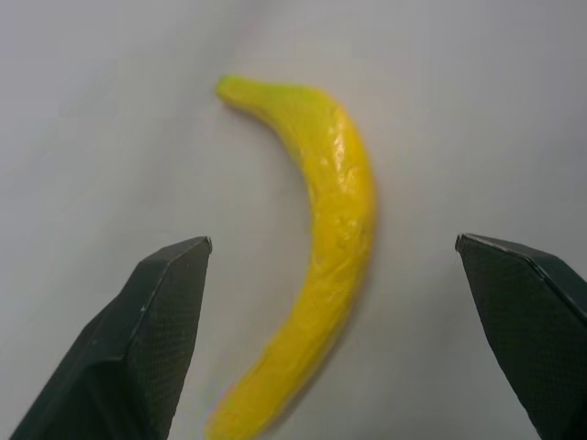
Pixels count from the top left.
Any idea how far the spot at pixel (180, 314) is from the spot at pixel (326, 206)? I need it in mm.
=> Around 71 mm.
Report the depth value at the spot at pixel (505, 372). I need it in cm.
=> Looks like 8.0 cm.
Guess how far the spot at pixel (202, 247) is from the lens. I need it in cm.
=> Close to 9.6 cm.
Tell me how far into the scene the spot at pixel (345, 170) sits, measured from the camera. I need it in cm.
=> Roughly 13.1 cm from the viewpoint.
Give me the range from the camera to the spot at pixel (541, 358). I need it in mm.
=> Roughly 68 mm.
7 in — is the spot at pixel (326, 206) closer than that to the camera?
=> yes
